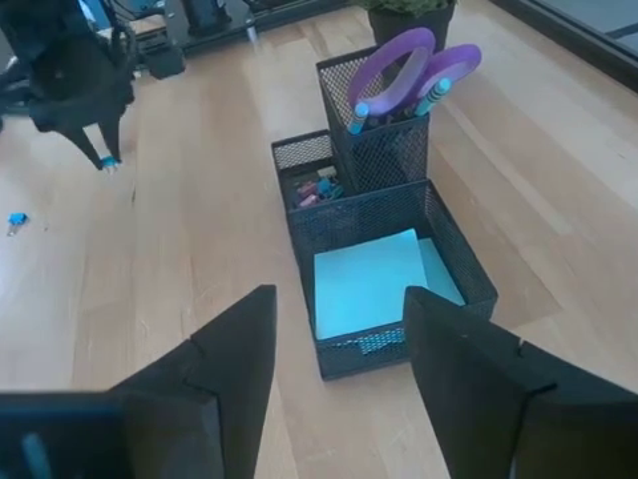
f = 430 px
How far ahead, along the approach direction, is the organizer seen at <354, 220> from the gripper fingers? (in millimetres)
198 mm
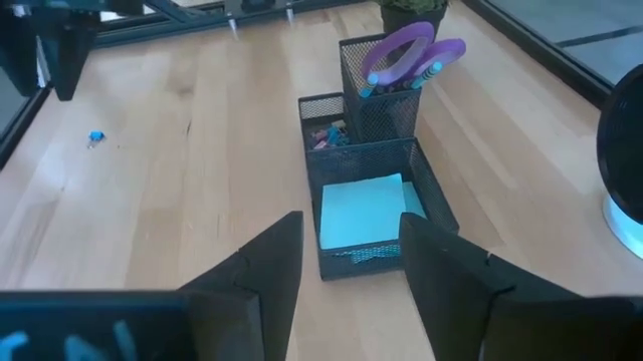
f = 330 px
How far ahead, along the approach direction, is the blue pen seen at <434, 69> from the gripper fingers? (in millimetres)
128 mm
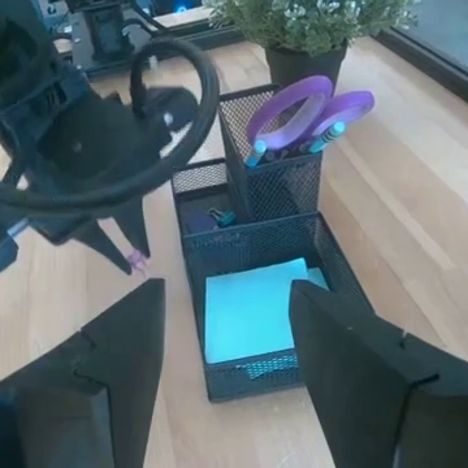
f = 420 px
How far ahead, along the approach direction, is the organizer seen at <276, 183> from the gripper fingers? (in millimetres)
185 mm
